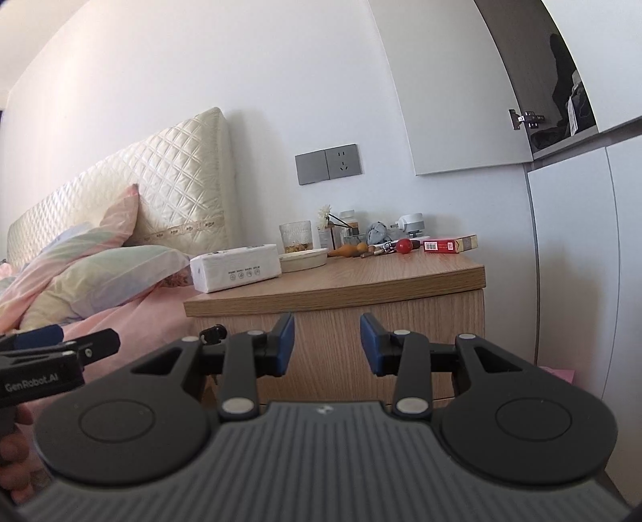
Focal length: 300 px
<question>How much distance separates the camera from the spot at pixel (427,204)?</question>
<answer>Its depth is about 0.739 m.</answer>
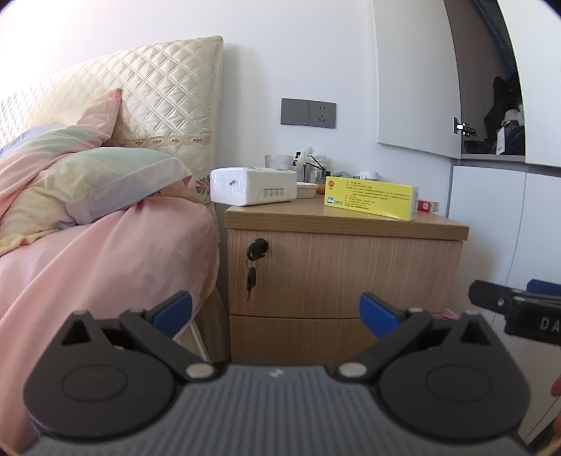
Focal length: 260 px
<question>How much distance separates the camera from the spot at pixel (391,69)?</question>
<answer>Its depth is about 0.672 m.</answer>
